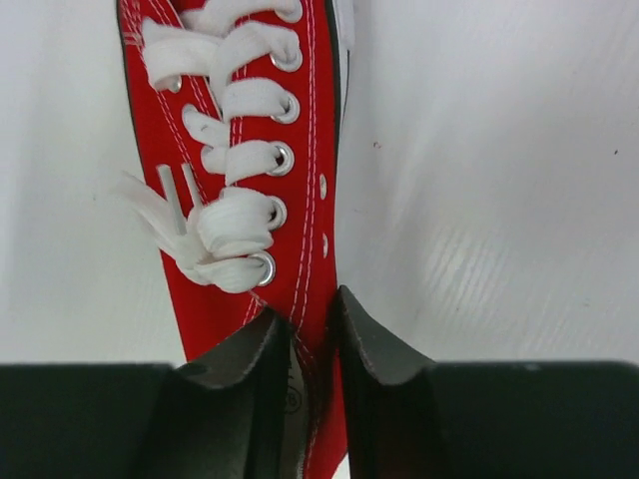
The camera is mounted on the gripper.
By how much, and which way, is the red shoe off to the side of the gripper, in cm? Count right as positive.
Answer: -2.2
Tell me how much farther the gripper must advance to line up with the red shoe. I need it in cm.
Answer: 3.0
